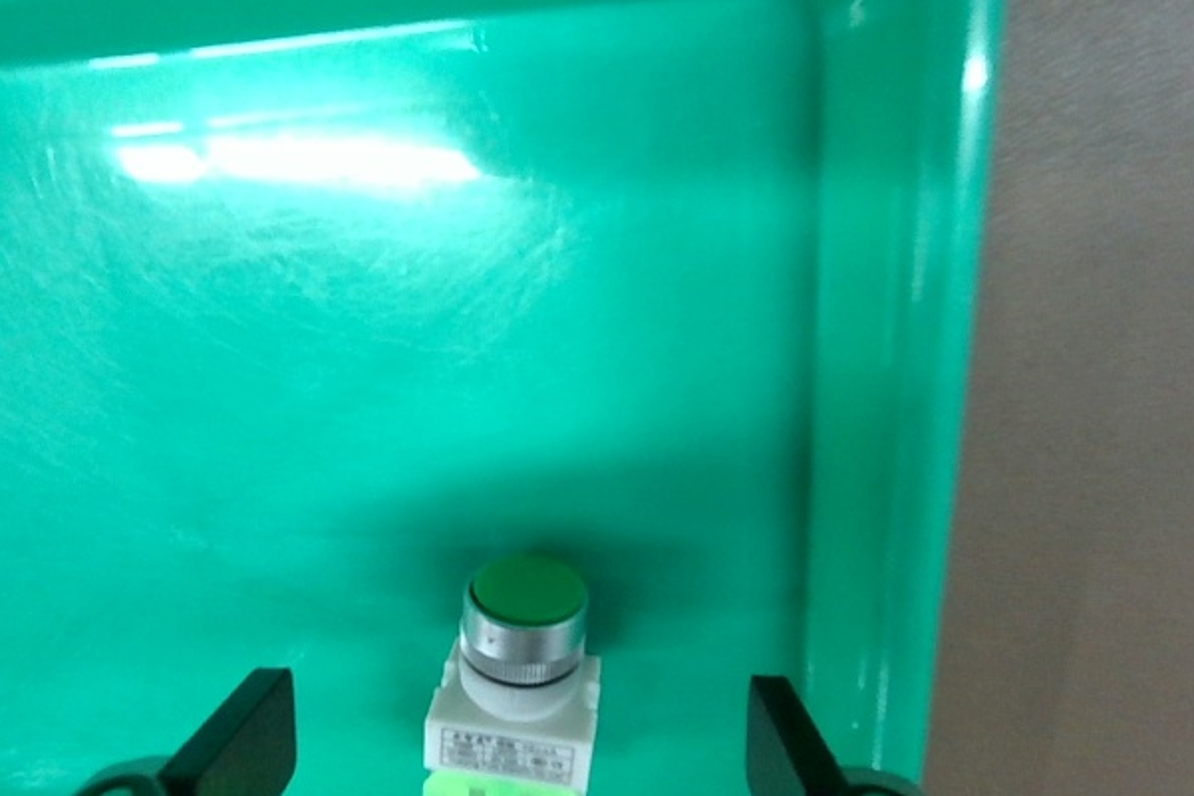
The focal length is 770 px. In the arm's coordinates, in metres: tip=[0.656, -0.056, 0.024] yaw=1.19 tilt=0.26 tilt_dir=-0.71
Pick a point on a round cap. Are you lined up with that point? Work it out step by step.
Round cap: at (521, 638)
Where the gripper would land: (522, 720)
Error right in the image ~ 0.002 m
Error up in the image ~ 0.022 m
Image right, in the arm's axes = (cos(yaw), sin(yaw)) = (cos(1.19), sin(1.19)) = (0.372, 0.928)
Image up, in the arm's axes = (-sin(yaw), cos(yaw)) = (-0.928, 0.372)
Move = error right * image right + error up * image up = 0.002 * (0.372, 0.928) + 0.022 * (-0.928, 0.372) = (-0.020, 0.010) m
Goal = tip + move = (0.656, -0.056) + (-0.020, 0.010) = (0.636, -0.046) m
Length of the move = sqrt((-0.020)**2 + 0.010**2) = 0.022 m
Lined up (within 0.02 m)? 0.022 >= 0.02, so no
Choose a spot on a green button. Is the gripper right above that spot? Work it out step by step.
Green button: at (527, 590)
Where the gripper would land: (522, 720)
Error right in the image ~ 0.001 m
Error up in the image ~ 0.027 m
Image right, in the arm's axes = (cos(yaw), sin(yaw)) = (cos(1.19), sin(1.19)) = (0.372, 0.928)
Image up, in the arm's axes = (-sin(yaw), cos(yaw)) = (-0.928, 0.372)
Move = error right * image right + error up * image up = 0.001 * (0.372, 0.928) + 0.027 * (-0.928, 0.372) = (-0.025, 0.011) m
Goal = tip + move = (0.656, -0.056) + (-0.025, 0.011) = (0.631, -0.045) m
Length of the move = sqrt((-0.025)**2 + 0.011**2) = 0.027 m
Lined up (within 0.02 m)? 0.027 >= 0.02, so no
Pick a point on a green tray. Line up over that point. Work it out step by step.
Green tray: at (368, 270)
Where the gripper would land: (522, 720)
Error right in the image ~ -0.030 m
Error up in the image ~ 0.092 m
Image right, in the arm's axes = (cos(yaw), sin(yaw)) = (cos(1.19), sin(1.19)) = (0.372, 0.928)
Image up, in the arm's axes = (-sin(yaw), cos(yaw)) = (-0.928, 0.372)
Move = error right * image right + error up * image up = -0.030 * (0.372, 0.928) + 0.092 * (-0.928, 0.372) = (-0.097, 0.006) m
Goal = tip + move = (0.656, -0.056) + (-0.097, 0.006) = (0.559, -0.050) m
Length of the move = sqrt((-0.097)**2 + 0.006**2) = 0.097 m
Lined up before the move (within 0.02 m)? 0.097 >= 0.02, so no
